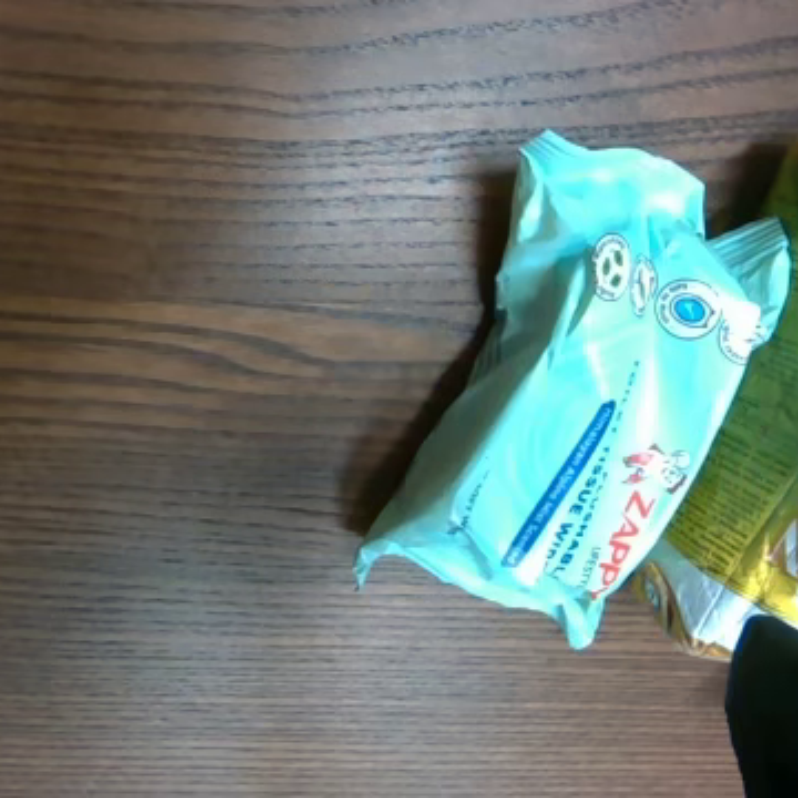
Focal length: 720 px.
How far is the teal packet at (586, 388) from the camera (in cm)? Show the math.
Physical size ≈ 11.8 cm
Edges: (500, 602), (677, 167)
Size in the image = √((677 − 500)² + (602 − 167)²) = 470 px
Depth = focal length × physical size ÷ size in the image = 720 × 11.8 ÷ 470 = 18.1 cm
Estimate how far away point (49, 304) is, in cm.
18.1
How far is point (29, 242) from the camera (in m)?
0.18
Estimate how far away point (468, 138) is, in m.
0.18
